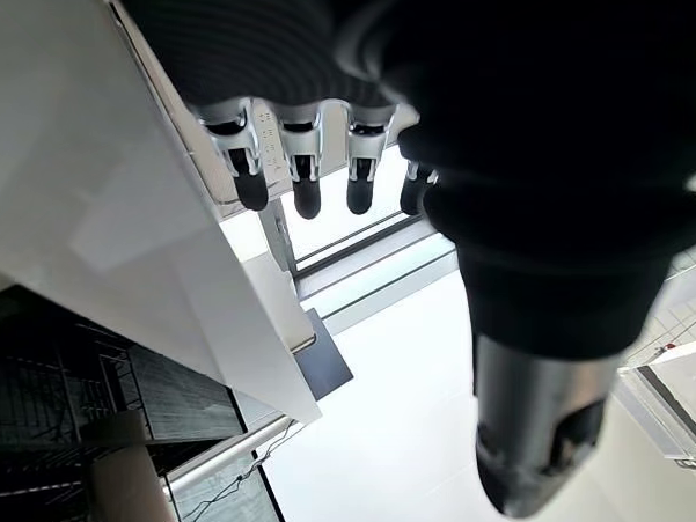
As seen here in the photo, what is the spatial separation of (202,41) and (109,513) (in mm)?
531

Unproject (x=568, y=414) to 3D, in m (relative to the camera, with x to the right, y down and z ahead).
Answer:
(0.044, 0.031, 0.070)

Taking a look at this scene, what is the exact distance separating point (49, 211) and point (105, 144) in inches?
0.76

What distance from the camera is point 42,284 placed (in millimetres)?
83

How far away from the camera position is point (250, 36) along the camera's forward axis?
6.7 cm

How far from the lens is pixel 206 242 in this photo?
0.318 feet

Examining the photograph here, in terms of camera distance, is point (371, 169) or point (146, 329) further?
point (371, 169)

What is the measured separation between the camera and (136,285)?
9.8cm

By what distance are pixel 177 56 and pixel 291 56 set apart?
0.071ft

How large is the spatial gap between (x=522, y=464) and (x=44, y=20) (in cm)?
11.2

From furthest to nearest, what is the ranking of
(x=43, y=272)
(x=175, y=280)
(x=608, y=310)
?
(x=175, y=280) > (x=43, y=272) > (x=608, y=310)

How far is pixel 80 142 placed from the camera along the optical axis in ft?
0.205

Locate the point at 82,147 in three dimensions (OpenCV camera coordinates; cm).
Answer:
(-4.5, -1.9, 6.3)

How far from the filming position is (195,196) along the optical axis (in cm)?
8.2

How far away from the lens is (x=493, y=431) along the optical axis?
0.260 feet

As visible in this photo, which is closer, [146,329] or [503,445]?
[503,445]

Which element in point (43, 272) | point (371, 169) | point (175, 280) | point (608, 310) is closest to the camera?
point (608, 310)

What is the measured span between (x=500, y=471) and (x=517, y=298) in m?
0.048

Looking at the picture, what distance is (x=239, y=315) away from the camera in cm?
14.5

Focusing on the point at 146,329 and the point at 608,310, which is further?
the point at 146,329

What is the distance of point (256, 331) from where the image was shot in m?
0.172

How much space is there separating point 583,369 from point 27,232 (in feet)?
0.359

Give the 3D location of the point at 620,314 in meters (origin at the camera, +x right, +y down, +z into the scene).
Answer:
(0.046, 0.009, 0.060)
